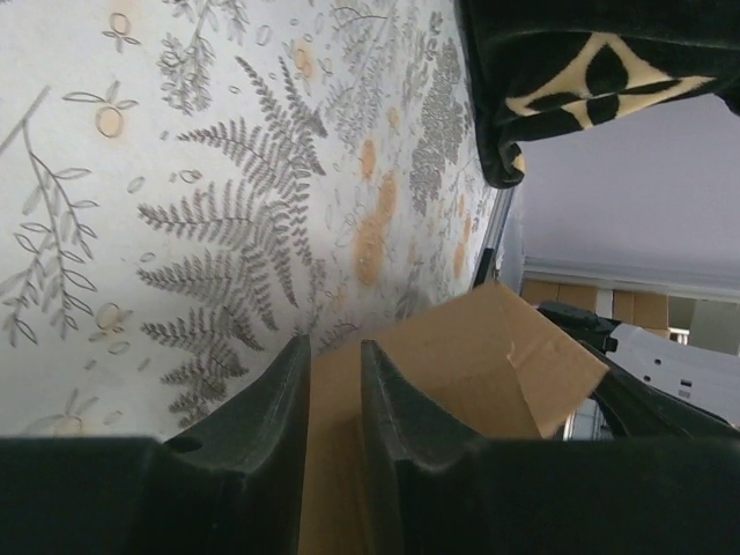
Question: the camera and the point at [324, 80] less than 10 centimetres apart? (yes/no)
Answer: No

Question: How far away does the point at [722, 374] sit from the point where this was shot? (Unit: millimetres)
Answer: It's about 438 millimetres away.

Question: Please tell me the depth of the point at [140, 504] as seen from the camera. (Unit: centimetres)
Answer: Roughly 3.3 centimetres.

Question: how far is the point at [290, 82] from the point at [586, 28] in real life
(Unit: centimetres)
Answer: It's about 28.6 centimetres.

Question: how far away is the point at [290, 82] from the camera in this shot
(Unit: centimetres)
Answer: Approximately 21.5 centimetres.

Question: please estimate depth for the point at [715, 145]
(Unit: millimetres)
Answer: Its depth is about 652 millimetres.

